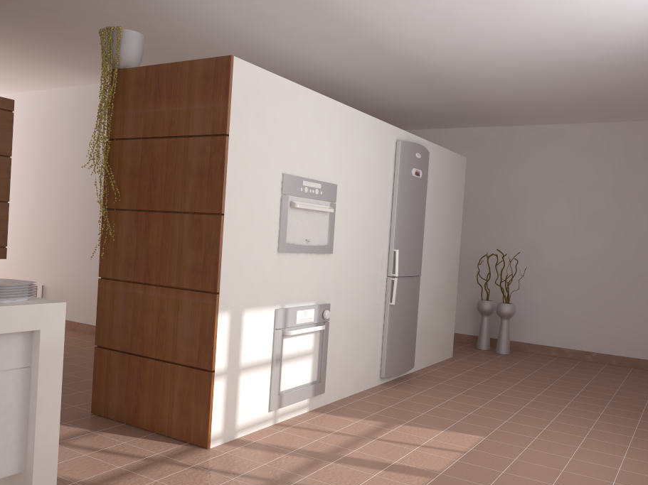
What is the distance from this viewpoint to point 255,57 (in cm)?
497

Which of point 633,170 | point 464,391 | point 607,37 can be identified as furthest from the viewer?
point 633,170

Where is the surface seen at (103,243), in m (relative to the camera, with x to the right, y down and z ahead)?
(-1.27, 0.01, 3.61)

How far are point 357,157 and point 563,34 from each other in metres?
1.51

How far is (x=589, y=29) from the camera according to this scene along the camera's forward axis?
394cm

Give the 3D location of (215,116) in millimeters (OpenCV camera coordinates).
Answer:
(-554, -643, 3206)

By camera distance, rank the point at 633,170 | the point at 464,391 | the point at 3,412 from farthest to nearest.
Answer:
the point at 633,170
the point at 464,391
the point at 3,412

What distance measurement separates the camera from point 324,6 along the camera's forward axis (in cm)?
379

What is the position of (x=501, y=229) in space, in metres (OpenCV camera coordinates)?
(1.99, -0.15, 7.17)

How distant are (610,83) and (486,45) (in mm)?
1419

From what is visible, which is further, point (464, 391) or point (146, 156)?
point (464, 391)

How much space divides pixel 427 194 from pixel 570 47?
1.67 meters

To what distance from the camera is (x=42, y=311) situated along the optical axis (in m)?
2.36

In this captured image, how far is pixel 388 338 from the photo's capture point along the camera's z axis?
4.89m

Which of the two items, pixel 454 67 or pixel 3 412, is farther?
pixel 454 67

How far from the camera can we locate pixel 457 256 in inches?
246

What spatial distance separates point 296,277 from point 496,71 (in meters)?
2.47

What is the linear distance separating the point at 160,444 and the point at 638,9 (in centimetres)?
351

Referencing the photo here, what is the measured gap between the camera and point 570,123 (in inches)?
269

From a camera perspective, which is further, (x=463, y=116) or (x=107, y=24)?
(x=463, y=116)

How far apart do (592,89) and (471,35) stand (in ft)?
5.76

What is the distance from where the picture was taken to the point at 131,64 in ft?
11.8

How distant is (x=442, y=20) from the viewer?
3.92 meters
